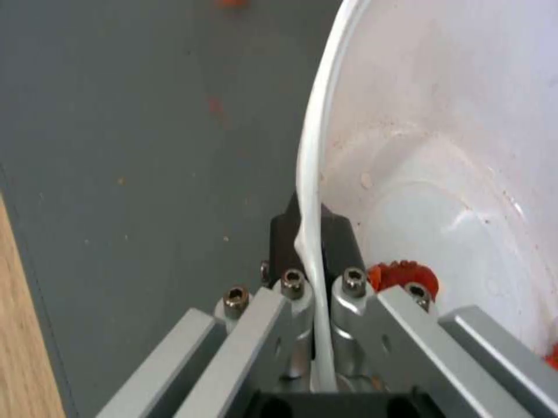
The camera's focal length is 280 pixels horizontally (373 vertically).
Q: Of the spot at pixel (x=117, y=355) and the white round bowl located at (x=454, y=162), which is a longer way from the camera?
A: The white round bowl located at (x=454, y=162) is deeper.
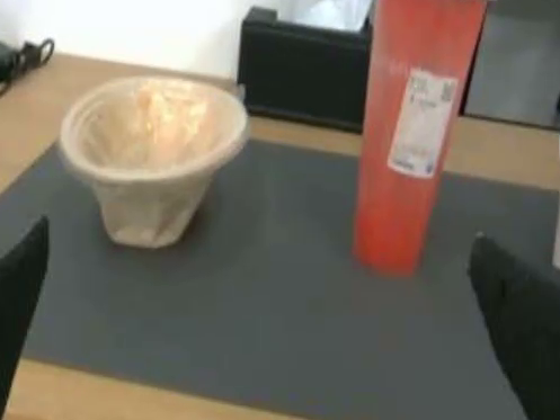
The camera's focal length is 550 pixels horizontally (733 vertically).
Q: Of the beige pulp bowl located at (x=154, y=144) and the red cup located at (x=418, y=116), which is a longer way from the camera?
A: The beige pulp bowl is deeper.
